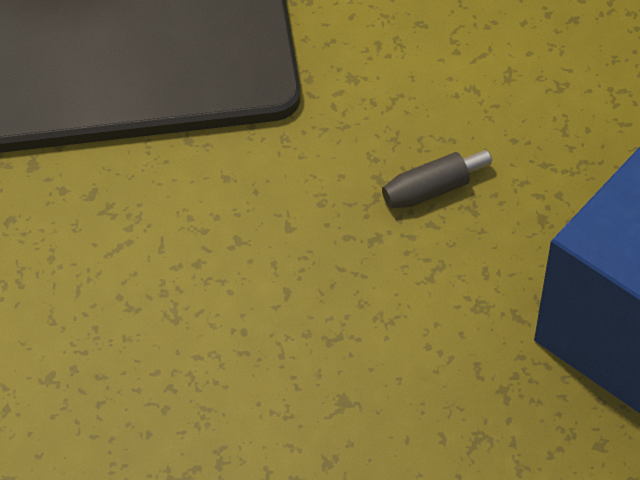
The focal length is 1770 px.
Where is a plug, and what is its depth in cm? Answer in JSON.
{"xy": [433, 179], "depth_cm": 59.7}
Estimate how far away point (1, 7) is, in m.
0.646
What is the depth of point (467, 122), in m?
0.624
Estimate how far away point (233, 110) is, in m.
0.618
